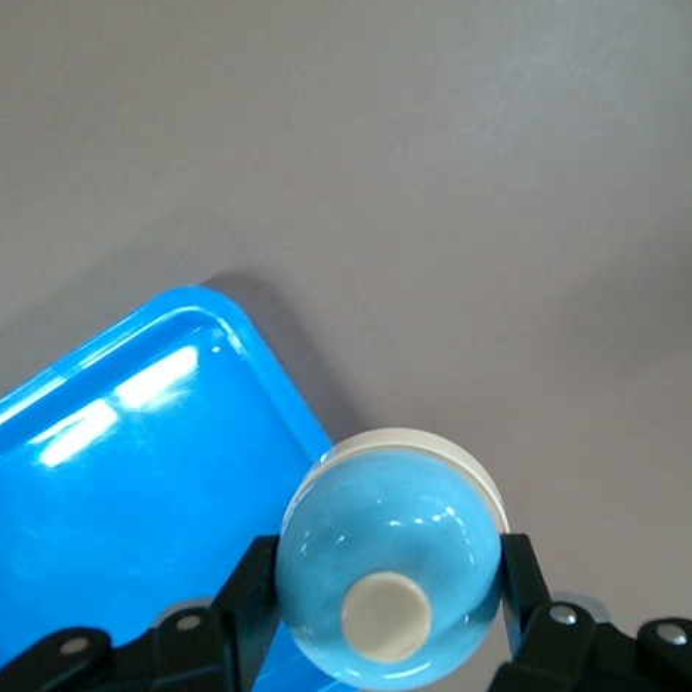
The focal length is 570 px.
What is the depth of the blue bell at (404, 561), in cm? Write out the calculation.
Physical size: about 5.3 cm
Endpoints: (279, 548), (499, 572)
Apparent size = sqrt((499 - 279)^2 + (572 - 548)^2) = 221 px
Depth = focal length * physical size / apparent size = 570 * 5.3 / 221 = 13.7 cm
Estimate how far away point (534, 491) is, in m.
0.36
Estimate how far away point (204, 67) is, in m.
0.33
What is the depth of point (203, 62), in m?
0.33
